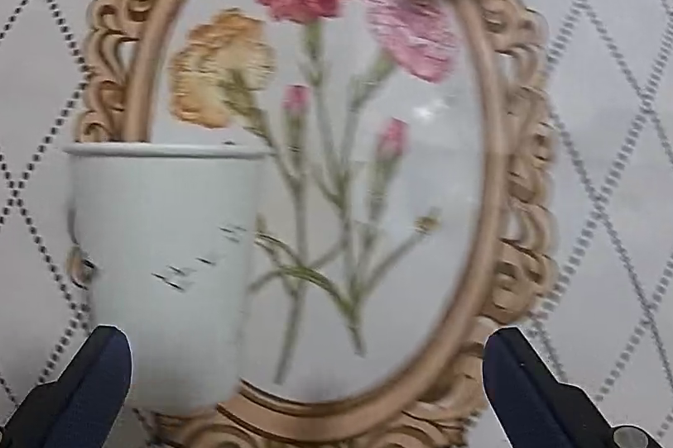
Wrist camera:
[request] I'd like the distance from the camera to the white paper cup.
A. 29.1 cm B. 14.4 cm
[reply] B.
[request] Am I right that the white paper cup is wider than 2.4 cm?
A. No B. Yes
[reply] B.
